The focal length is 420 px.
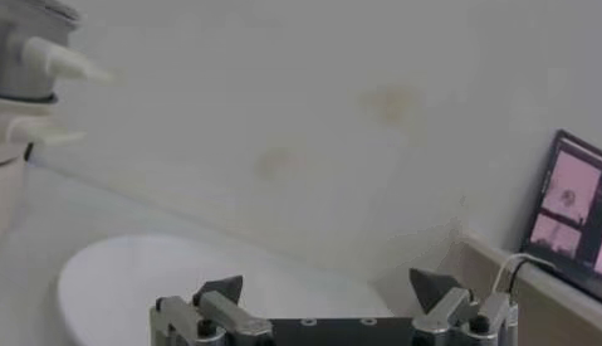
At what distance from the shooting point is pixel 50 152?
25.79 inches

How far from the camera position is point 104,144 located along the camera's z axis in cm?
66.9

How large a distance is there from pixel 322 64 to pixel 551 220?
536 mm

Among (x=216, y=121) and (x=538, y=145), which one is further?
(x=538, y=145)

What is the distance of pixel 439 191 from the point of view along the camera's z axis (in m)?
0.78

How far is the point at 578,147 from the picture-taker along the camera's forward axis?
813mm

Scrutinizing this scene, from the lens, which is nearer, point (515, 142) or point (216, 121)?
point (216, 121)

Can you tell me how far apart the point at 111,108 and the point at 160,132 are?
0.08m

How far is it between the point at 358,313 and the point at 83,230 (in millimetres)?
386

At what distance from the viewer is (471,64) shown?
30.00 inches

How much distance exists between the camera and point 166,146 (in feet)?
2.25

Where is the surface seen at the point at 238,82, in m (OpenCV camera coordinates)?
(-0.104, -0.150, 0.695)

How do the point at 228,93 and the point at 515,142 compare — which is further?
the point at 515,142

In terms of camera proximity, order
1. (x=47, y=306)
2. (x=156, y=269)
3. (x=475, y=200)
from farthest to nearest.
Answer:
(x=475, y=200)
(x=156, y=269)
(x=47, y=306)

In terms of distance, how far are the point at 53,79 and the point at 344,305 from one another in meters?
0.47

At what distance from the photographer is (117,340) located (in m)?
0.32

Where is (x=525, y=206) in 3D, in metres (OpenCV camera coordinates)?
(0.450, 0.068, 0.812)

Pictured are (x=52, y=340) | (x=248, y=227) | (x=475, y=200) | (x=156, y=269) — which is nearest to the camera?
(x=52, y=340)

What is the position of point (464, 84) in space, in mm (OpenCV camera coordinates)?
(303, -163, 764)

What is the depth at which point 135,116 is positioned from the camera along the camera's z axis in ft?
2.21

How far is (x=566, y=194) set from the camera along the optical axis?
0.80 m

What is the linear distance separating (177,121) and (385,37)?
0.38 metres

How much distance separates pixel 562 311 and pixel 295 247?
45.1 cm
